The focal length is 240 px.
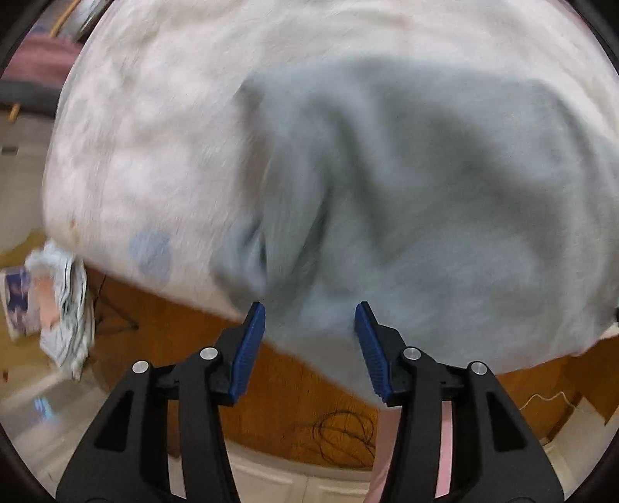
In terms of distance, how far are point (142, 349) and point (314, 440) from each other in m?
1.049

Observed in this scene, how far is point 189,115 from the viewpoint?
227 mm

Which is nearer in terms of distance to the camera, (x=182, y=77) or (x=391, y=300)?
(x=391, y=300)

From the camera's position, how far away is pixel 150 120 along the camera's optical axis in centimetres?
23.9

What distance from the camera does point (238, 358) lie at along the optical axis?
0.257 ft

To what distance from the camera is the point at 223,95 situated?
0.701 feet

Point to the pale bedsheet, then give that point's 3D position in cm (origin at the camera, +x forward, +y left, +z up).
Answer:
(136, 134), at (24.6, 25.2, 16.7)

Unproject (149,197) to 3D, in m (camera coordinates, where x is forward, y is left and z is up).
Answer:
(0.250, 0.206, 0.068)

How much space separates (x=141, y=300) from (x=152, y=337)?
20.3cm

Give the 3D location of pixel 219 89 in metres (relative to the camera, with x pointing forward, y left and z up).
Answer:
(0.214, 0.104, 0.185)

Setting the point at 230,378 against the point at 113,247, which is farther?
the point at 113,247

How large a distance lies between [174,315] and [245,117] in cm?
103.4

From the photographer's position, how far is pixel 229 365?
7.5cm

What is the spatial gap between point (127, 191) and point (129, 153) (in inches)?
2.32

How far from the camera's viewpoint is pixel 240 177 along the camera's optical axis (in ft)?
0.711

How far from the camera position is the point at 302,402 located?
2.742 feet

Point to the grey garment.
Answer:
(425,185)

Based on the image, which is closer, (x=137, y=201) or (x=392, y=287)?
(x=392, y=287)

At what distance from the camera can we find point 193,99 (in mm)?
223
